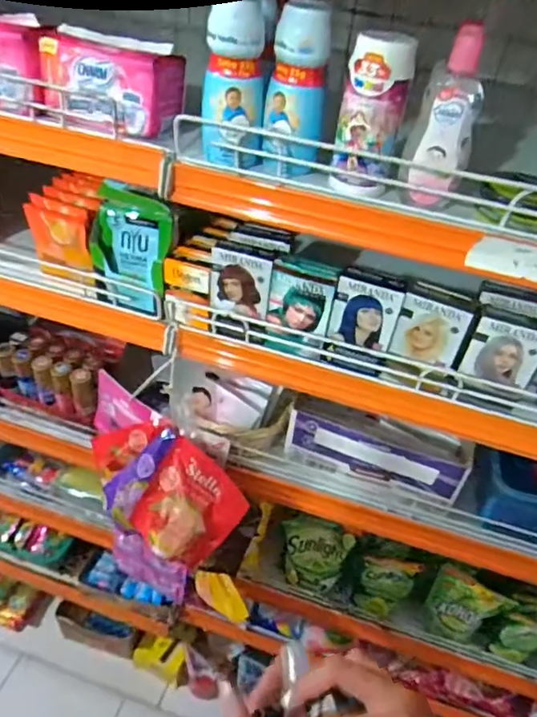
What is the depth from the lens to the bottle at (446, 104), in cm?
41.6
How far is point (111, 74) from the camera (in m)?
0.467
